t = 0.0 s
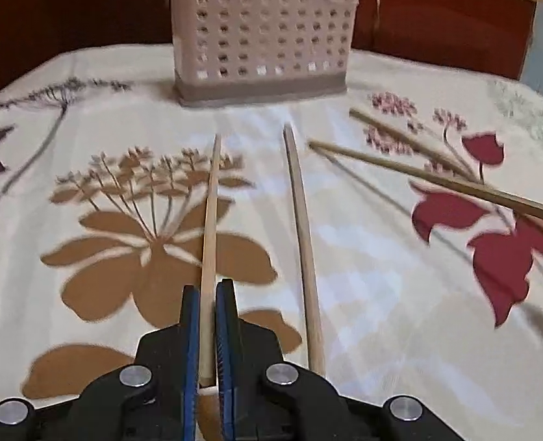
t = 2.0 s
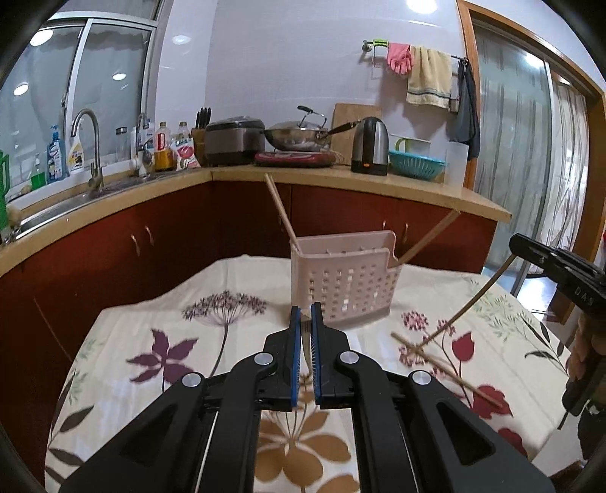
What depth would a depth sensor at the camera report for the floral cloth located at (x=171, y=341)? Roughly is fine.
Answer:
The camera is 32 centimetres from the floral cloth located at (x=171, y=341).
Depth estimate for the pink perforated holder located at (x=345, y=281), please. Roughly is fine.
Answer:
Close to 33 centimetres.
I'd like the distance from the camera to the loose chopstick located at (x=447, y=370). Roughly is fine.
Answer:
Estimated at 28 centimetres.
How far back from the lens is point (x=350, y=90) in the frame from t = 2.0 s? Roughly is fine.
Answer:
I'd say 102 centimetres.
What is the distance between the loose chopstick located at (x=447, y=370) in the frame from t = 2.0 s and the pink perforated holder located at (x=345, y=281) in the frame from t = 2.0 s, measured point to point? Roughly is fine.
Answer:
23 centimetres or so.
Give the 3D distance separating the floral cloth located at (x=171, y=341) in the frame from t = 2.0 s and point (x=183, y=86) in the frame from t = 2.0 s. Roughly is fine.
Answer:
My estimate is 156 centimetres.
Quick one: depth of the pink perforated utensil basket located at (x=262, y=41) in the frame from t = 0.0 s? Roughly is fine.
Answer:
That's 34 centimetres.
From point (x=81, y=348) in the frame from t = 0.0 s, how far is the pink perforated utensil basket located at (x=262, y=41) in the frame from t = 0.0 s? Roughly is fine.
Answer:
It's about 30 centimetres.
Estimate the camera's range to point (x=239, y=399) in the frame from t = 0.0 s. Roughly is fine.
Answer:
It's roughly 7 centimetres from the lens.
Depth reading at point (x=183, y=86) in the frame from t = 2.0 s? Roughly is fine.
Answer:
That's 107 centimetres.
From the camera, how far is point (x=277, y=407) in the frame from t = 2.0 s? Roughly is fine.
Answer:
That's 6 centimetres.
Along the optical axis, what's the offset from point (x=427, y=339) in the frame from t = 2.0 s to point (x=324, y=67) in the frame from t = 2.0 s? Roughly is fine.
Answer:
That's about 65 centimetres.
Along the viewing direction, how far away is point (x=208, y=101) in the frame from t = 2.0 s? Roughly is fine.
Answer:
129 centimetres.
